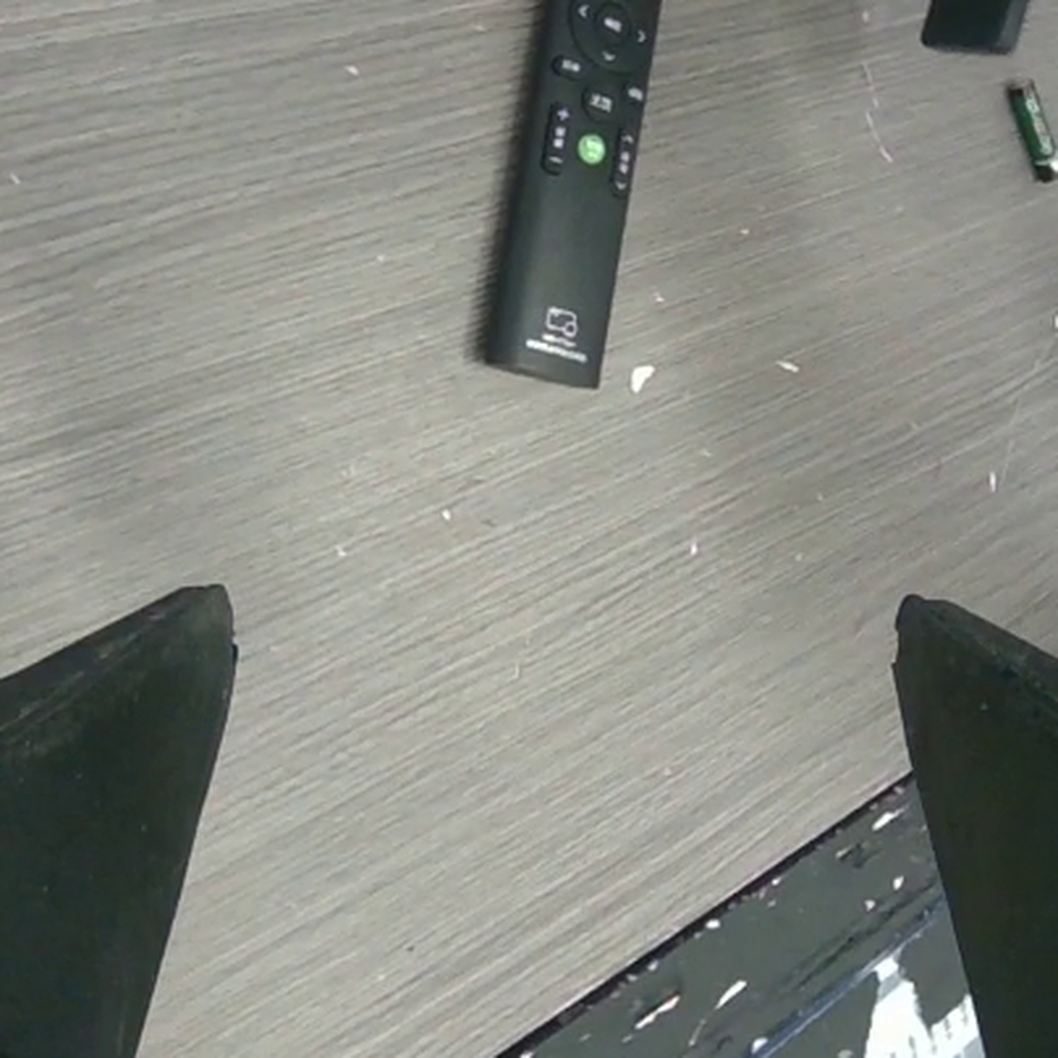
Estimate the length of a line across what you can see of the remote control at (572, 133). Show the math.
True size ≈ 3.6 cm
Edges: (526, 126), (637, 145)
Size in the image = √((637 − 526)² + (145 − 126)²) = 113 px
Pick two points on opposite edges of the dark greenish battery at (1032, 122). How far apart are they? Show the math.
True size ≈ 4.2 cm
Edges: (1019, 82), (1051, 179)
Size in the image = √((1051 − 1019)² + (179 − 82)²) = 102 px
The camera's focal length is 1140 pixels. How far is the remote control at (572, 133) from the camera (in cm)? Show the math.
Distance = focal length × true size / size in the image = 1140 × 3.6 / 113 = 36.3 cm
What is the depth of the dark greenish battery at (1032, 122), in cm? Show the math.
Distance = focal length × true size / size in the image = 1140 × 4.2 / 102 = 46.9 cm
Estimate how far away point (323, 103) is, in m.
0.318
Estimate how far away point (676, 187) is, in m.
0.383
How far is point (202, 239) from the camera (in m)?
0.302
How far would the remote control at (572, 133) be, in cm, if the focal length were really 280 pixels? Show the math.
Distance = focal length × true size / size in the image = 280 × 3.6 / 113 = 8.9 cm
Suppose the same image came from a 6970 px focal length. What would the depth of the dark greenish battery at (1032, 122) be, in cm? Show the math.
Distance = focal length × true size / size in the image = 6970 × 4.2 / 102 = 287.0 cm
